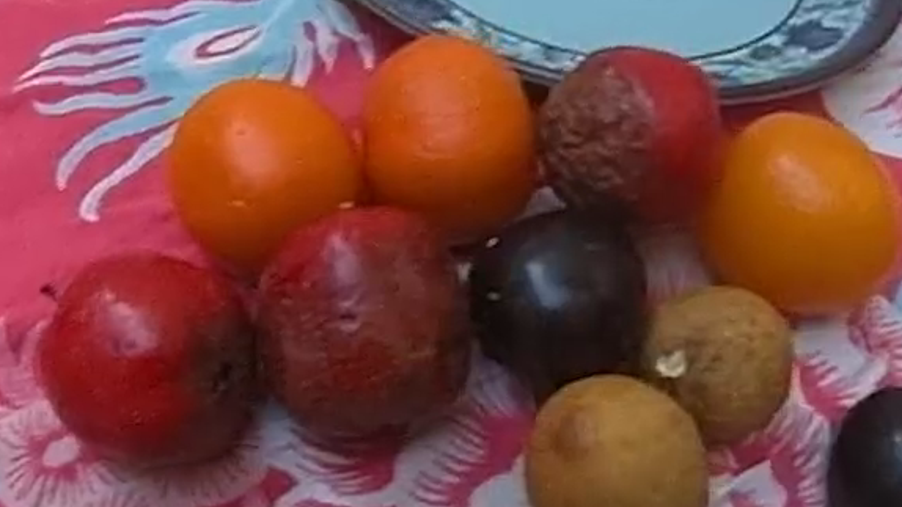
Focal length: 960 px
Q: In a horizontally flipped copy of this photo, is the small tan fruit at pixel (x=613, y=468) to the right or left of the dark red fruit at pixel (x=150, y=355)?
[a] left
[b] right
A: a
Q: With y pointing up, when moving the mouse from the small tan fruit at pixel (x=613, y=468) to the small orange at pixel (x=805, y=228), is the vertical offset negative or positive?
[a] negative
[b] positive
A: b
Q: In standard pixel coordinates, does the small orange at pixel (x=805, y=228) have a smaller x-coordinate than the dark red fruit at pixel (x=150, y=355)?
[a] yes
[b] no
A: b
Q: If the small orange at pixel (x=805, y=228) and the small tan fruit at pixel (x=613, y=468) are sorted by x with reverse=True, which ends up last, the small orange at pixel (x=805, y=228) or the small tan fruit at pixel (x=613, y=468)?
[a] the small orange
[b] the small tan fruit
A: b
